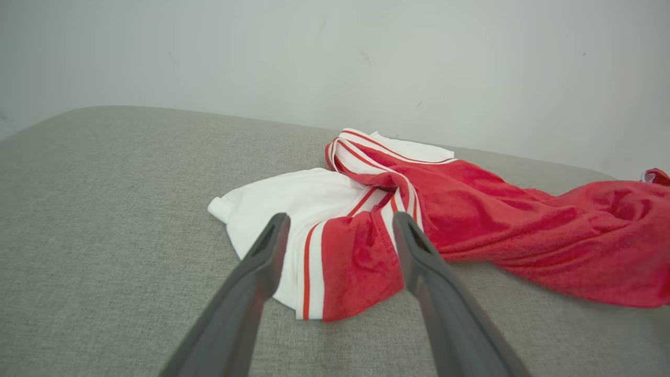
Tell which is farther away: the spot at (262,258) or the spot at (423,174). The spot at (423,174)
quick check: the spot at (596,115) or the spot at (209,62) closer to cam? The spot at (209,62)
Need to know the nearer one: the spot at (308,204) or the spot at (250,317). The spot at (250,317)
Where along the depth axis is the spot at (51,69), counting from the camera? ~556mm
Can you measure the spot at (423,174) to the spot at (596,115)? ~865mm
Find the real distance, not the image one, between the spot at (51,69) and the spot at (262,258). ~831mm
